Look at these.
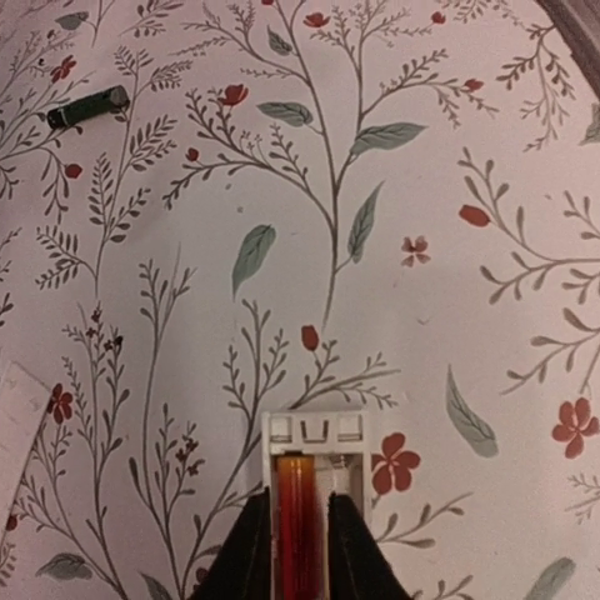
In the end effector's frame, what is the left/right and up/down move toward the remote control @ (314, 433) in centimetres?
0.4 centimetres right / 0.9 centimetres up.

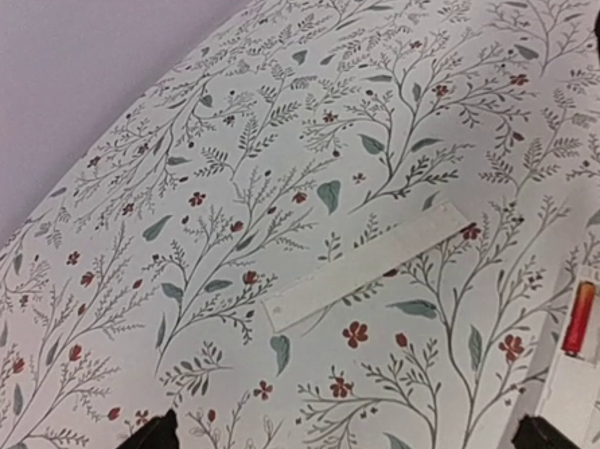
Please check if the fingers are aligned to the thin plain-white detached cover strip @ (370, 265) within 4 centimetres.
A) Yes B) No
B) No

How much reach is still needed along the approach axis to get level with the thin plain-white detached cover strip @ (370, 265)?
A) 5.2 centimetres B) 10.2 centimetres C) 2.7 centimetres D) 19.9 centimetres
D) 19.9 centimetres

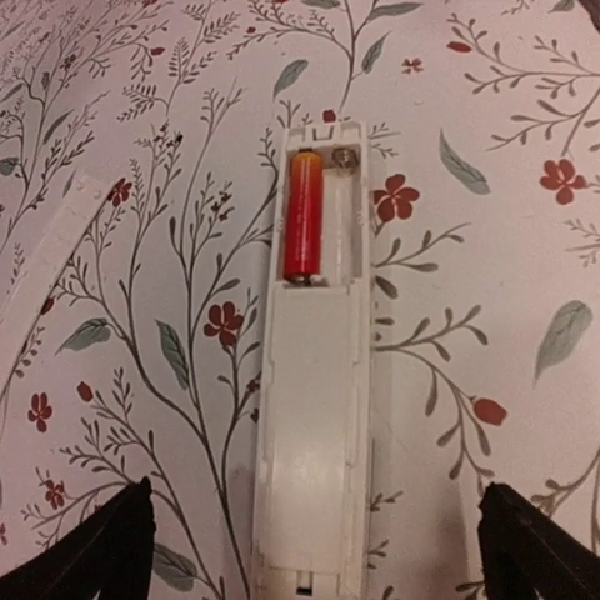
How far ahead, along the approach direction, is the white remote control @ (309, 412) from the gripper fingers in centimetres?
2.0 centimetres.

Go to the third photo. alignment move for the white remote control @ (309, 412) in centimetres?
0.2 centimetres left / 1.5 centimetres up.

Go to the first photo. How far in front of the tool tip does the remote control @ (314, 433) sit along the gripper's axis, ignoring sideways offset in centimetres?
1.9 centimetres.

